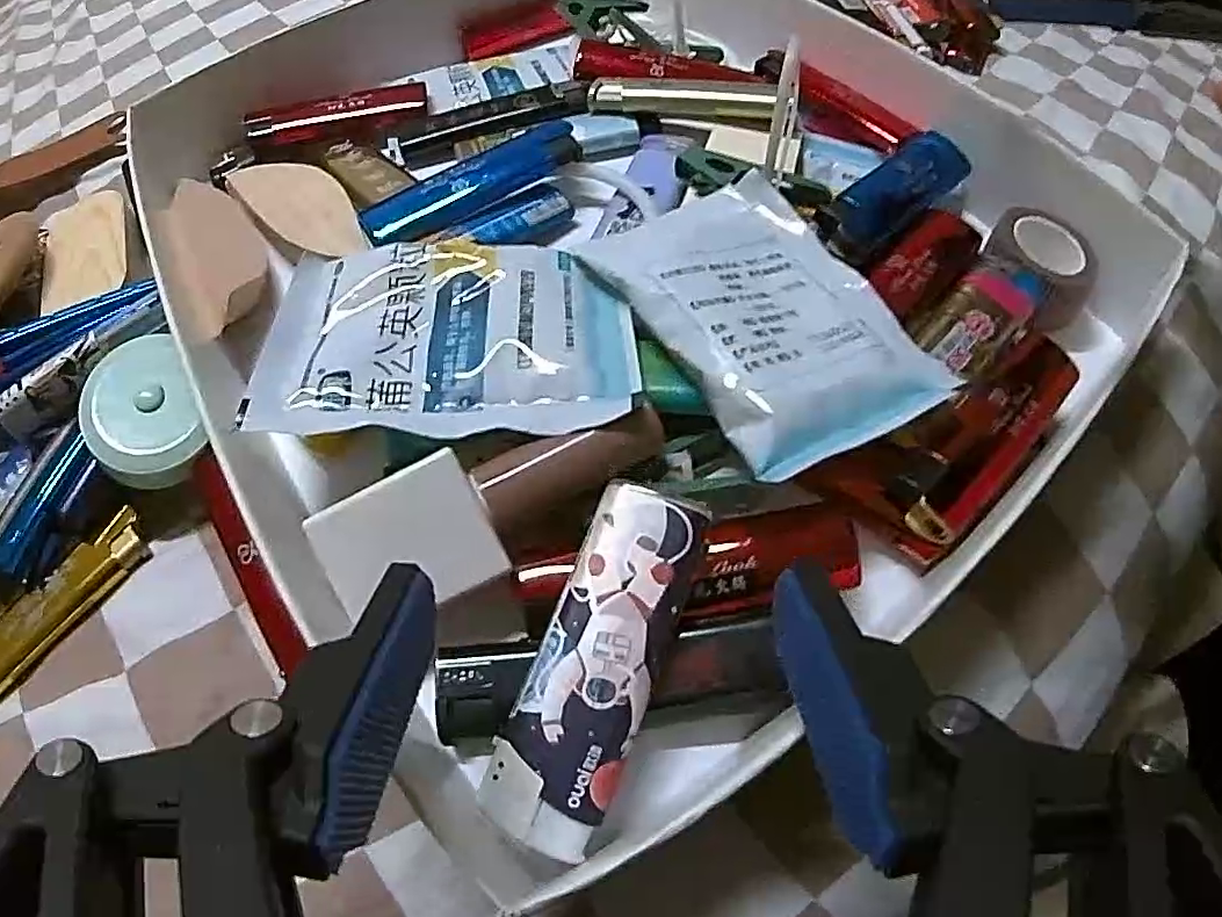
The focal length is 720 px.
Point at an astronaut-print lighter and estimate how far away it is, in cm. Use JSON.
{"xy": [557, 760], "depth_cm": 12.7}
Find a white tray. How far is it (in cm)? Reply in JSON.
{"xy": [686, 766], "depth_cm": 14.5}
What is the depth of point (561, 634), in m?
0.140
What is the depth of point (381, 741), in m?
0.081
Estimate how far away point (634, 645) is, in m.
0.138
